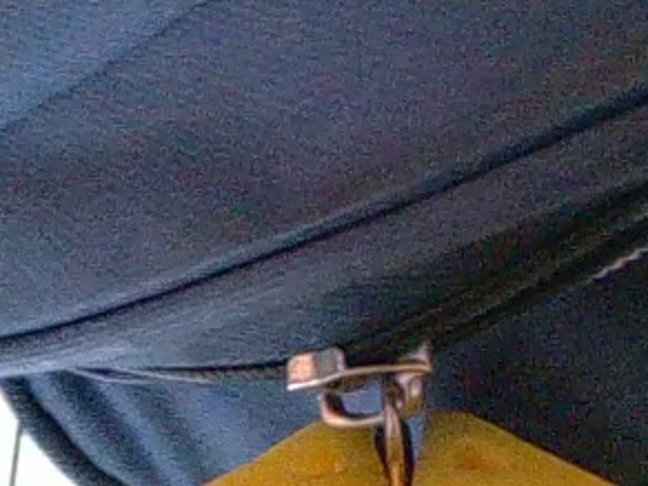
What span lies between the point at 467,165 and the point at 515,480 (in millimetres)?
28

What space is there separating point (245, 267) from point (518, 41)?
1.45 inches

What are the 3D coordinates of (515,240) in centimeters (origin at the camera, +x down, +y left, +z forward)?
(0.0, -1.7, 7.9)

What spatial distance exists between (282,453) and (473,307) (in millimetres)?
22

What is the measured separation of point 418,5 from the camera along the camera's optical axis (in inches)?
3.17

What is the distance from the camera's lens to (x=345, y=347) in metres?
0.092

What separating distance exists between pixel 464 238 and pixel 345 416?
0.024 m

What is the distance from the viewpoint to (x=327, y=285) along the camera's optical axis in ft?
0.285

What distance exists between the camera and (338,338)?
92 mm

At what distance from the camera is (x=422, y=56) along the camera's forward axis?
0.264ft

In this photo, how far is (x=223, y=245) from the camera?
3.70 inches

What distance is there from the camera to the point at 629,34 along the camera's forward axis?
7.0cm

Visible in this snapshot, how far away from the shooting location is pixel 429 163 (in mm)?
80

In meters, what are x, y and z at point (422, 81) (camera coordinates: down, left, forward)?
(-0.015, -0.009, 0.081)

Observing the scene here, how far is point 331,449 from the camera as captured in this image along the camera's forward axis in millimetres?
85

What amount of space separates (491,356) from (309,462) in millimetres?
22

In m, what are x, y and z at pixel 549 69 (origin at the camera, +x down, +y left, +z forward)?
(-0.015, -0.019, 0.074)

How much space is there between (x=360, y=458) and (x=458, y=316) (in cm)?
1.6
